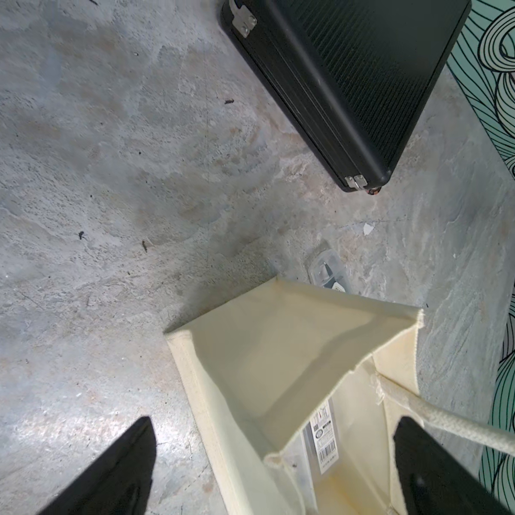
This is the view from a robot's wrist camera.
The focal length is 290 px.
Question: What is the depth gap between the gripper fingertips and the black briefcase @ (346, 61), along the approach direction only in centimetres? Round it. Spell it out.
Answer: twenty-five centimetres

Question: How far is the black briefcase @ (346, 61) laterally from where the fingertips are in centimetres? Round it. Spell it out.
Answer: seven centimetres to the right

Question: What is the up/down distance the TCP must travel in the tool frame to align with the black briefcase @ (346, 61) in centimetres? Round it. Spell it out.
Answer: twelve centimetres up

